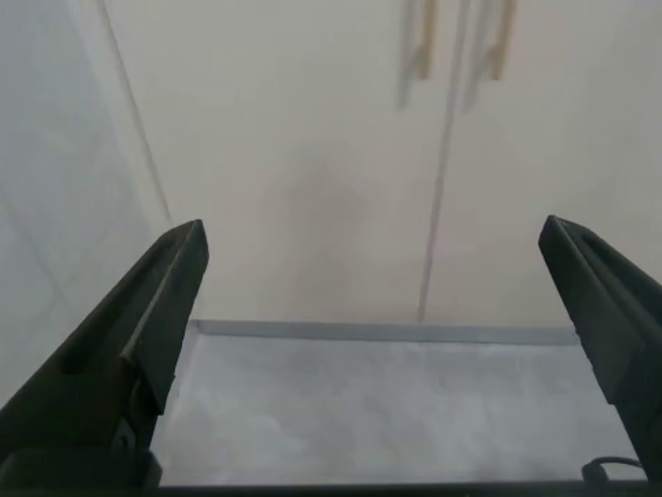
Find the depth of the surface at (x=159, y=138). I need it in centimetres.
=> Looks like 60.5 centimetres.
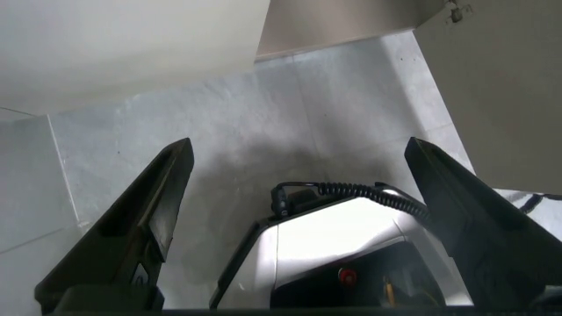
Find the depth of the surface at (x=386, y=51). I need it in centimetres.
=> Looks like 74.7 centimetres.
